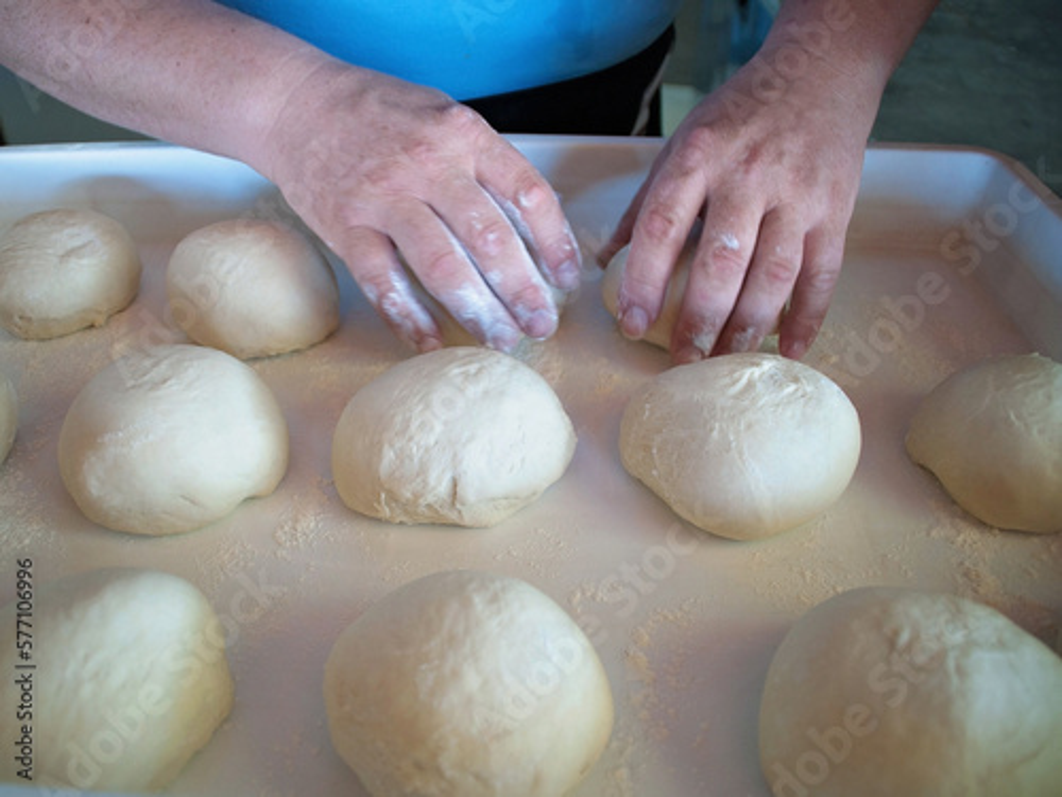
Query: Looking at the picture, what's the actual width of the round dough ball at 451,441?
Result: Probably around 10 cm.
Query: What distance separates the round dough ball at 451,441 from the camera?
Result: It's 47 cm away.
